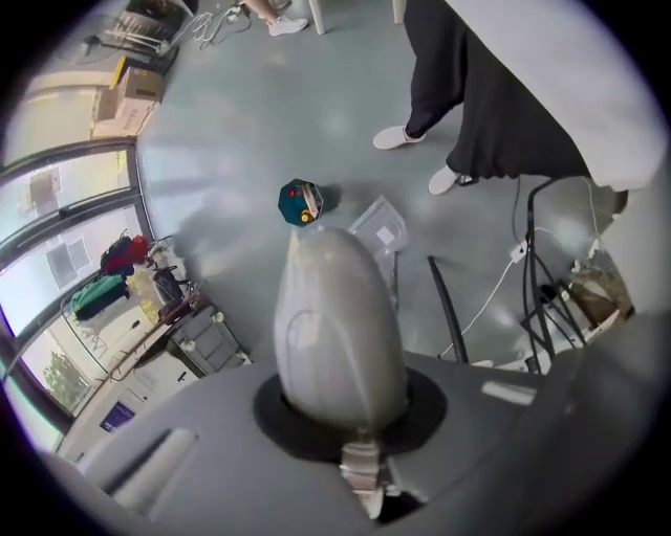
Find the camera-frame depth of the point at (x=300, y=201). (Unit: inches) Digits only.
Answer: 31.7
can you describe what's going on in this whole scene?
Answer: it's a fisheye view looking down at a room with a grey floor, with a big pale rounded object sticking out in front of the camera. someone in black pants and light shoes stands on the right, and a small dark teal container with items in it sits on the floor near a clear plastic bag. along the left there are windows, cardboard boxes and a pile of clothes and bags.
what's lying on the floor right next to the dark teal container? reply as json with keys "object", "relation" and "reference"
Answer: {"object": "clear plastic bag", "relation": "next to", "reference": "dark teal container"}
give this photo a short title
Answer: fisheye view of a cluttered workspace floor
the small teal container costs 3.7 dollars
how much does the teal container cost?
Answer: the teal container costs 3.7 dollars.
